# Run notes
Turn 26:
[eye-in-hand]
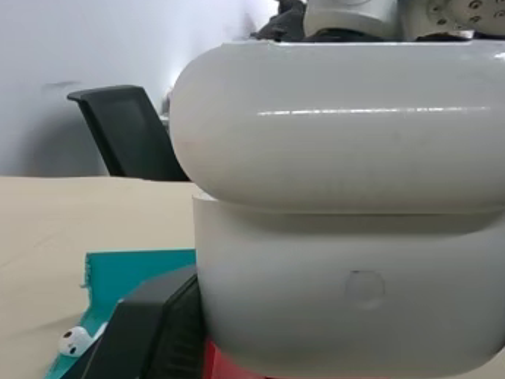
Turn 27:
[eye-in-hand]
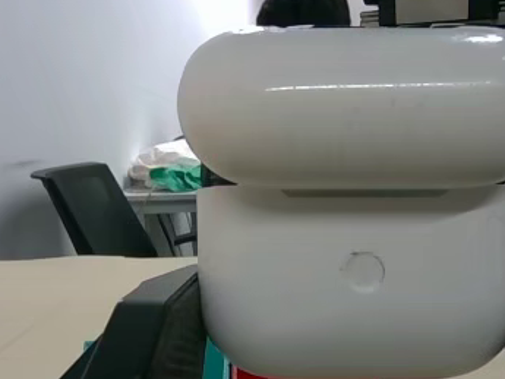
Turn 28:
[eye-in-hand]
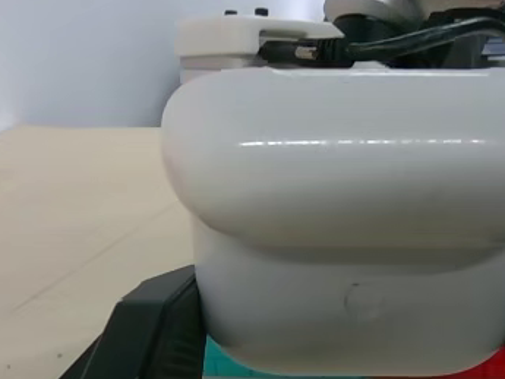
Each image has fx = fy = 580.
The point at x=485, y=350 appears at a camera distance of 8.1 cm.
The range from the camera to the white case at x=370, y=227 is 7.1 cm.
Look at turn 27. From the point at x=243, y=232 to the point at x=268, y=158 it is 1.4 cm.
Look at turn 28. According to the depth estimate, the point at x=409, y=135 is 6.9 cm from the camera.
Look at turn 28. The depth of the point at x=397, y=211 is 6.9 cm.
